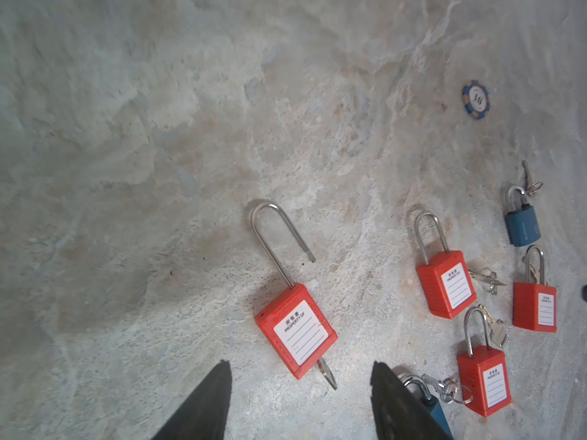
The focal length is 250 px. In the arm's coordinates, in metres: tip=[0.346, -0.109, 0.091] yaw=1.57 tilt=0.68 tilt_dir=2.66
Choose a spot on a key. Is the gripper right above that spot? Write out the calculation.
Key: at (327, 375)
Where the gripper would land: (261, 332)
Error right in the picture ≈ 0.047 m
Error up in the picture ≈ -0.032 m
Picture right, in the arm's axes = (cos(yaw), sin(yaw)) = (cos(1.57), sin(1.57)) = (0.001, 1.000)
Picture up, in the arm's axes = (-sin(yaw), cos(yaw)) = (-1.000, 0.001)
Move = error right · picture right + error up · picture up = 0.047 · (0.001, 1.000) + (-0.032) · (-1.000, 0.001) = (0.032, 0.047) m
Goal = tip + move = (0.346, -0.109) + (0.032, 0.047) = (0.378, -0.062) m
Length of the move = √(0.032² + 0.047²) = 0.057 m
Lined up (within 0.02 m)? 0.057 ≥ 0.02, so no
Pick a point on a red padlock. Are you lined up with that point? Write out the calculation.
Red padlock: at (296, 334)
Where the gripper would land: (261, 332)
Error right in the picture ≈ 0.023 m
Error up in the picture ≈ -0.004 m
Picture right, in the arm's axes = (cos(yaw), sin(yaw)) = (cos(1.57), sin(1.57)) = (0.001, 1.000)
Picture up, in the arm's axes = (-sin(yaw), cos(yaw)) = (-1.000, 0.001)
Move = error right · picture right + error up · picture up = 0.023 · (0.001, 1.000) + (-0.004) · (-1.000, 0.001) = (0.004, 0.023) m
Goal = tip + move = (0.346, -0.109) + (0.004, 0.023) = (0.350, -0.086) m
Length of the move = √(0.004² + 0.023²) = 0.023 m
Lined up (within 0.02 m)? 0.023 ≥ 0.02, so no
